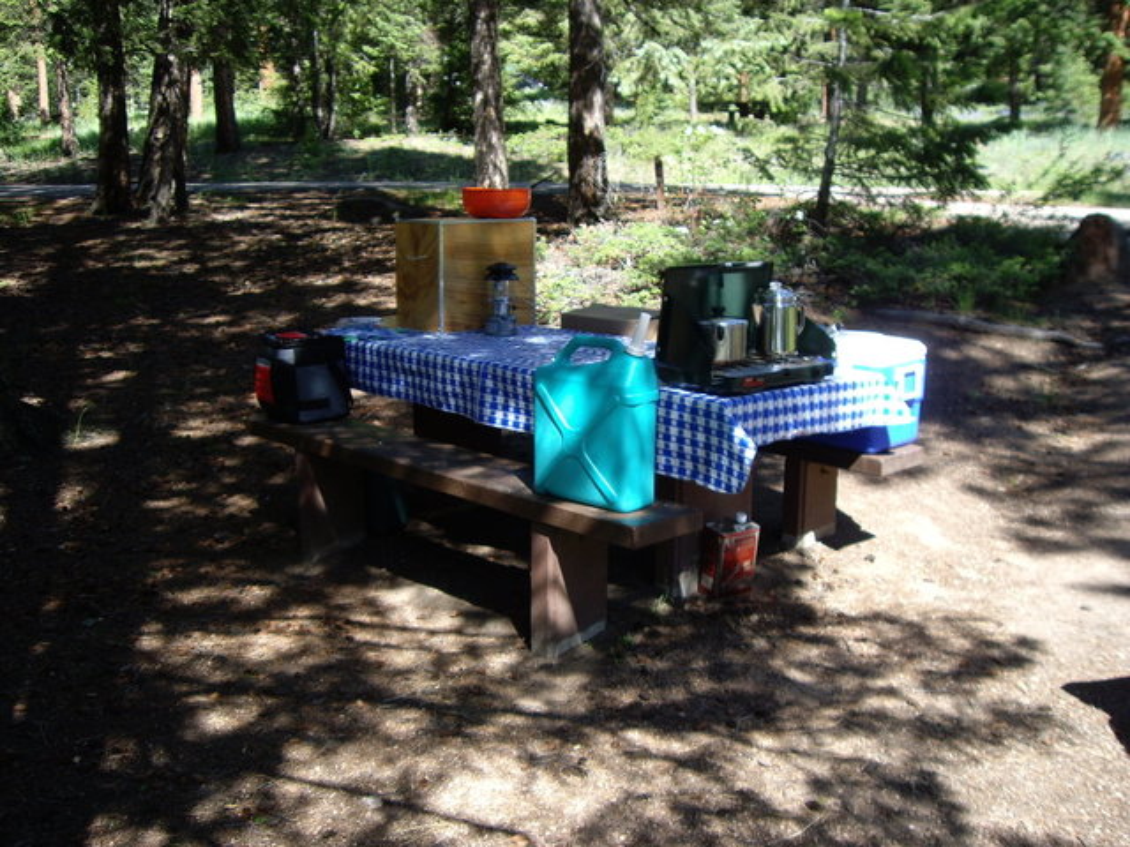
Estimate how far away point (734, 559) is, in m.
4.420
